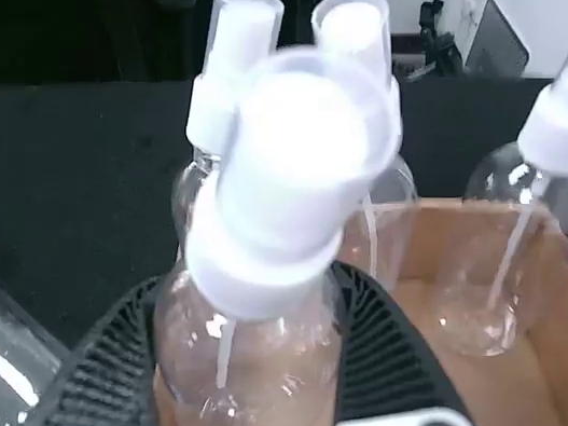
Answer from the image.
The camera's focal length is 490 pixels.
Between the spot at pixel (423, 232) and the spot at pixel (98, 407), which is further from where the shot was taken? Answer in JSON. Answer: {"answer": "spot at pixel (423, 232)"}
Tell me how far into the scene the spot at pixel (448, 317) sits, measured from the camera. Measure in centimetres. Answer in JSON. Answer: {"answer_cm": 21.1}
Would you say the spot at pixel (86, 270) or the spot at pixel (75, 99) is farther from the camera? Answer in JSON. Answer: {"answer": "spot at pixel (75, 99)"}
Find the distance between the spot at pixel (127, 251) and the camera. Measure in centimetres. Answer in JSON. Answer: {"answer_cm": 25.1}
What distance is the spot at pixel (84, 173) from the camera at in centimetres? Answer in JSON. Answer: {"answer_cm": 28.8}
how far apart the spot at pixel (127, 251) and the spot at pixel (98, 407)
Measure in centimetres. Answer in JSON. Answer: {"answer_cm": 17.4}
